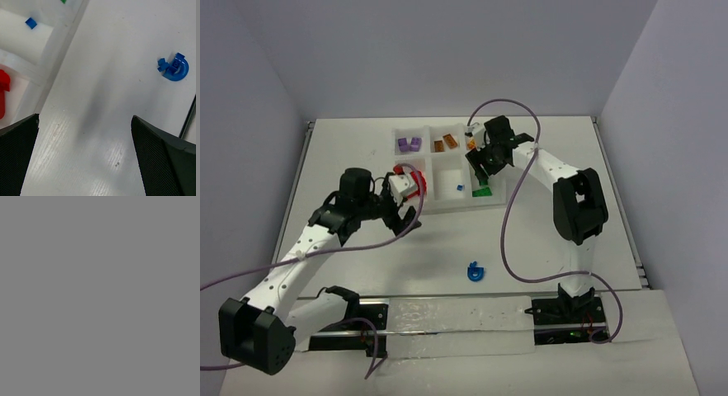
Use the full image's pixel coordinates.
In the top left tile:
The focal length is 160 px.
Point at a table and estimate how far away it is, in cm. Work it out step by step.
Location: (95, 118)
Edges: (58, 72), (183, 122)
Apparent size = √((183 − 58)² + (122 − 72)²) = 135 px
Real size ≈ 25.9 cm
Depth = focal length × real size / apparent size = 160 × 25.9 / 135 = 30.7 cm
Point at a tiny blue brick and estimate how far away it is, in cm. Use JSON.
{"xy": [31, 23], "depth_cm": 31.9}
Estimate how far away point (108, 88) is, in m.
0.311
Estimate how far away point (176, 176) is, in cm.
7.0
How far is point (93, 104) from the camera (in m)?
0.307
